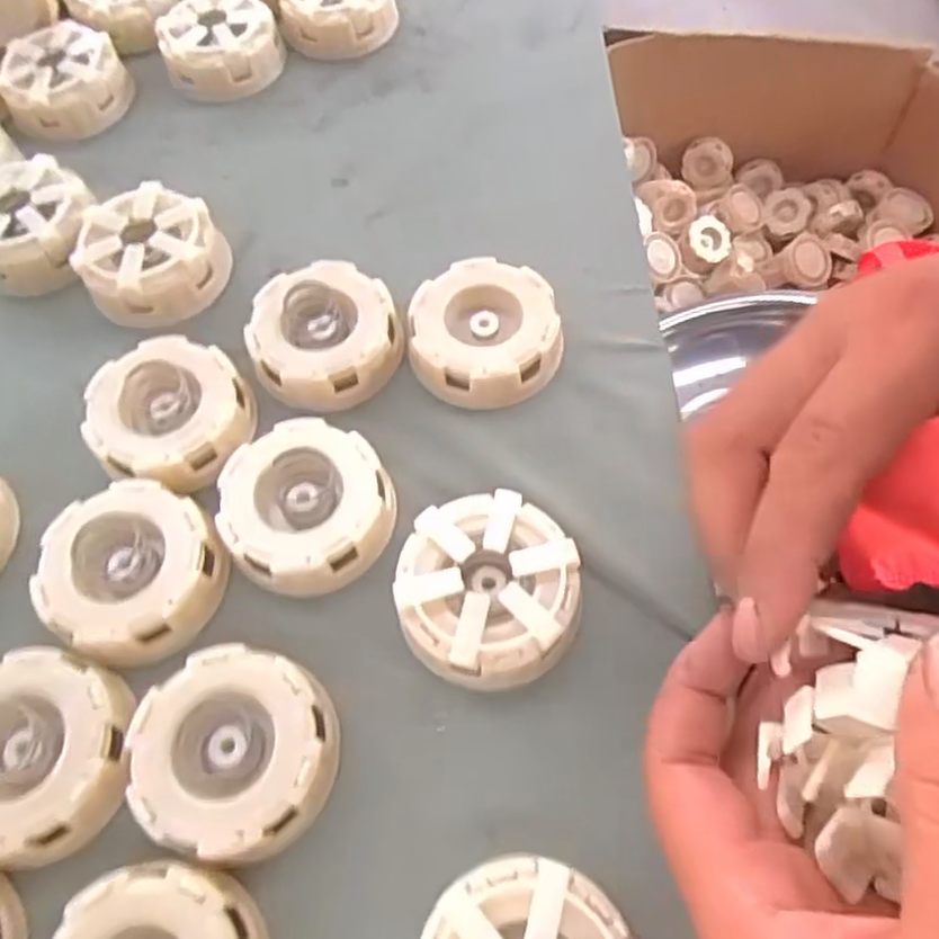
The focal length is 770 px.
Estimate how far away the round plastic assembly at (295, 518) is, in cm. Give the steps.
Opposite edges: (215, 517), (396, 515)
Actual size ≈ 6.6 cm
Size in the image = sqrt((396 - 215)^2 + (517 - 515)^2) = 181 px
Distance = focal length * actual size / size in the image = 770 * 6.6 / 181 = 28.1 cm
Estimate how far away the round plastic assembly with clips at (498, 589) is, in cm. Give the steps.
Opposite edges: (498, 488), (498, 691)
Actual size ≈ 6.9 cm
Size in the image = 691 - 488 = 203 px
Distance = focal length * actual size / size in the image = 770 * 6.9 / 203 = 26.2 cm
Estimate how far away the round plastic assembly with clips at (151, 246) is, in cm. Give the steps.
Opposite edges: (88, 292), (214, 221)
Actual size ≈ 6.3 cm
Size in the image = sqrt((214 - 88)^2 + (292 - 221)^2) = 145 px
Distance = focal length * actual size / size in the image = 770 * 6.3 / 145 = 33.5 cm
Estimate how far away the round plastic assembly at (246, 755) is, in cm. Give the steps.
Opposite edges: (233, 643), (233, 866)
Actual size ≈ 7.0 cm
Size in the image = 866 - 643 = 223 px
Distance = focal length * actual size / size in the image = 770 * 7.0 / 223 = 24.2 cm
